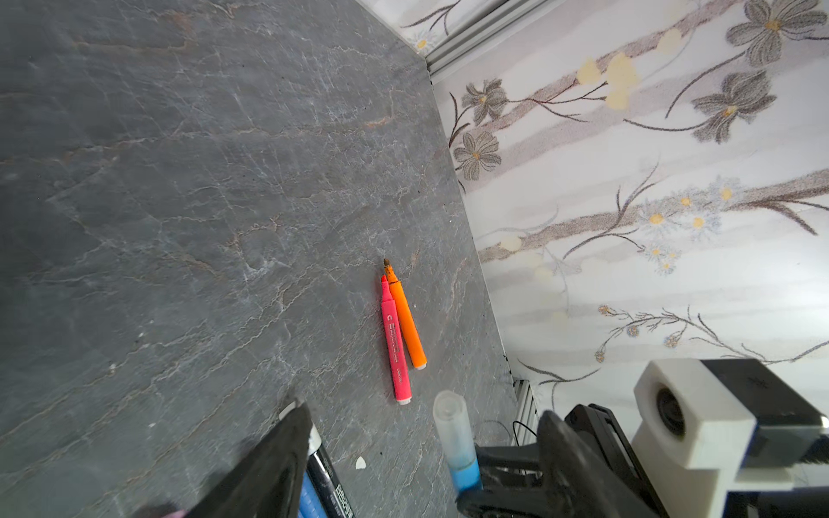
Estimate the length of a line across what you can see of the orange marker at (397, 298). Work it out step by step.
Physical span ≈ 12.0 cm
Edges: (385, 259), (421, 369)
Span in pixels = √((421 − 385)² + (369 − 259)²) = 116 px
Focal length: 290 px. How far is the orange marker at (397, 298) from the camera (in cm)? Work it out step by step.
Depth = focal length × physical span / span in pixels = 290 × 12.0 / 116 = 30.0 cm
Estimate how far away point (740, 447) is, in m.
0.106
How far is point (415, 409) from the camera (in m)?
0.316
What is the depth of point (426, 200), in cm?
45.2
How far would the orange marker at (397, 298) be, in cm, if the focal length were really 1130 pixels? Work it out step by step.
Depth = focal length × physical span / span in pixels = 1130 × 12.0 / 116 = 116.9 cm
